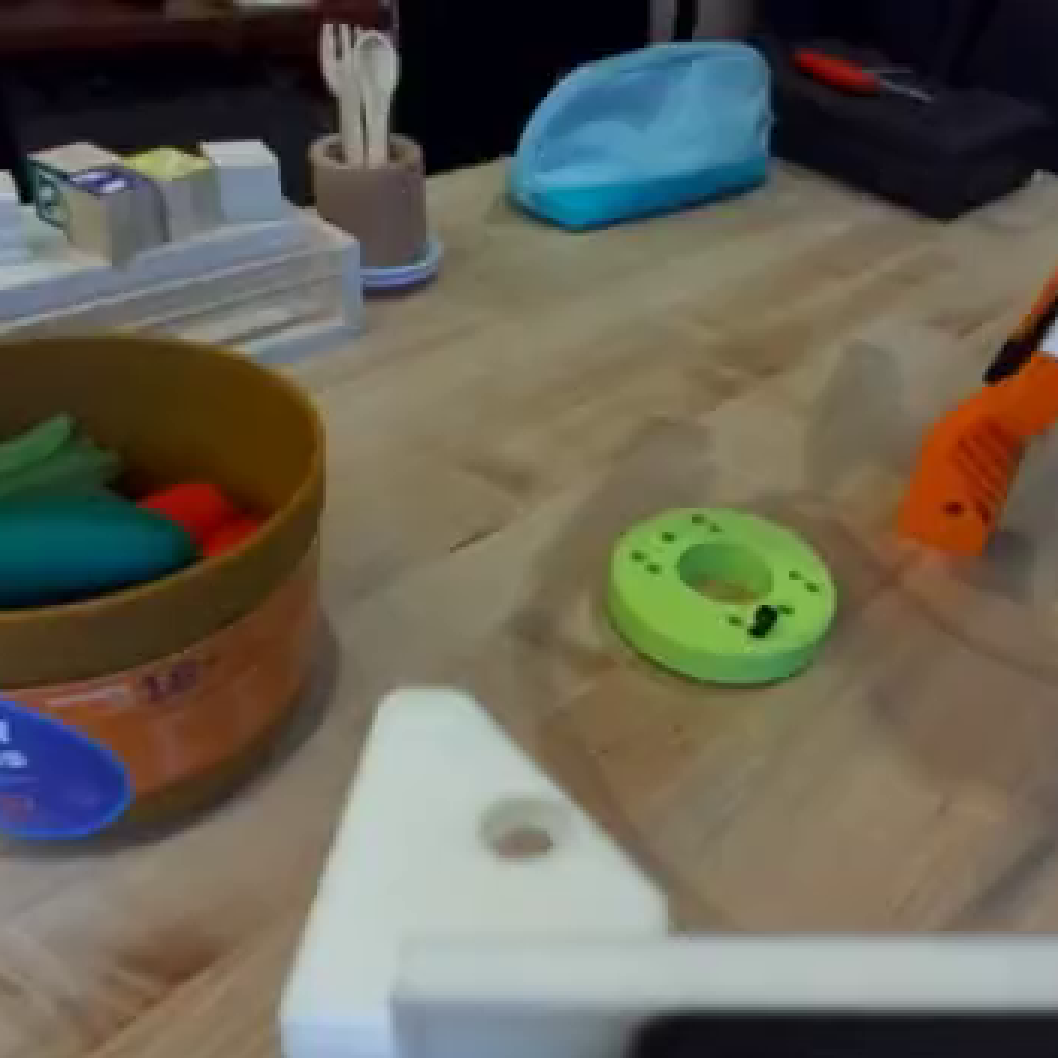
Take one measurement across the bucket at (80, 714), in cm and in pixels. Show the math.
True size ≈ 15.2 cm
Edges: (37, 340), (37, 835)
Apparent size = 835 − 340 = 495 px
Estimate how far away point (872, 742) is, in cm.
39.2
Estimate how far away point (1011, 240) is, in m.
0.817
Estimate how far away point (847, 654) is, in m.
0.428
